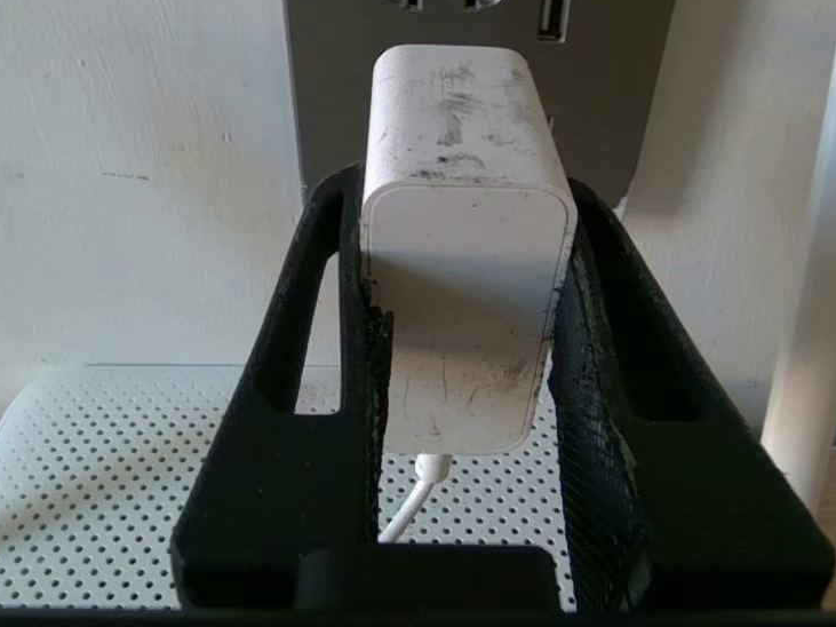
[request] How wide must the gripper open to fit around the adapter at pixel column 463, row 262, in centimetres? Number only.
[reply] 2.8
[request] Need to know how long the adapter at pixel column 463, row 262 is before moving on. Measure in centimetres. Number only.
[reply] 7.0
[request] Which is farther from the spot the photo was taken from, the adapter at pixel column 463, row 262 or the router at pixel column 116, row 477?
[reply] router
